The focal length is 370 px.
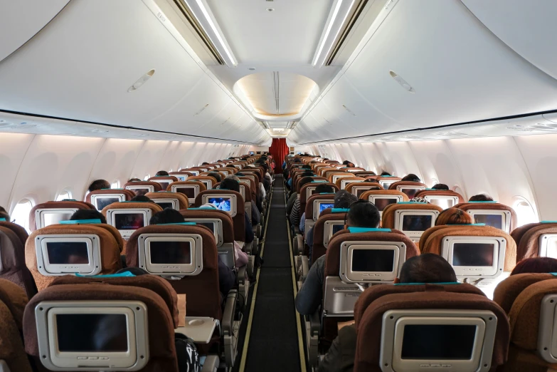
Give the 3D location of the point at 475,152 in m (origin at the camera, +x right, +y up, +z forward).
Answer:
(3.92, 0.67, 7.40)

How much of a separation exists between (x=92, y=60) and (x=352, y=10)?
8.21ft

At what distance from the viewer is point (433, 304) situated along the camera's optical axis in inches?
63.2

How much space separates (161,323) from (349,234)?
5.33 feet

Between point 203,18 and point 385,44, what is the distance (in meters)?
1.83

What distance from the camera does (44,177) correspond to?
273 inches

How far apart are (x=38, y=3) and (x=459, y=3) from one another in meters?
2.49

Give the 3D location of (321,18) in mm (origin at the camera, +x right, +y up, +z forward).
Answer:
(466, 1790, 3988)

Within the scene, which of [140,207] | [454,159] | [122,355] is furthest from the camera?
[454,159]

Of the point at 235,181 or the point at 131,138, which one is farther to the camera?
the point at 131,138

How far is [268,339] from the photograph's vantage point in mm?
4730

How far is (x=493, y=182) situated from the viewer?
707 centimetres

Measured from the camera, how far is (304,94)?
37.5ft

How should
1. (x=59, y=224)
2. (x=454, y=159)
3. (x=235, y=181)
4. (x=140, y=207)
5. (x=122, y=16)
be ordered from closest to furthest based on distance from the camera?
(x=122, y=16), (x=59, y=224), (x=140, y=207), (x=235, y=181), (x=454, y=159)

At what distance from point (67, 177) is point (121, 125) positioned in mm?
2808

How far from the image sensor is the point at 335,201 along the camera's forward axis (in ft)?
17.2

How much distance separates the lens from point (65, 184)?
7691mm

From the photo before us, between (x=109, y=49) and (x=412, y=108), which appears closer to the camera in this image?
(x=109, y=49)

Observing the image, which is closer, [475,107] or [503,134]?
[475,107]

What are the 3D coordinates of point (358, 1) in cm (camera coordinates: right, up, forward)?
(75, 173, 348)

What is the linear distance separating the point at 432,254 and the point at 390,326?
31.1 inches

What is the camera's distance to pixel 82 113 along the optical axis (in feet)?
14.5

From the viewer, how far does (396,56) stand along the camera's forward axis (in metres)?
3.67
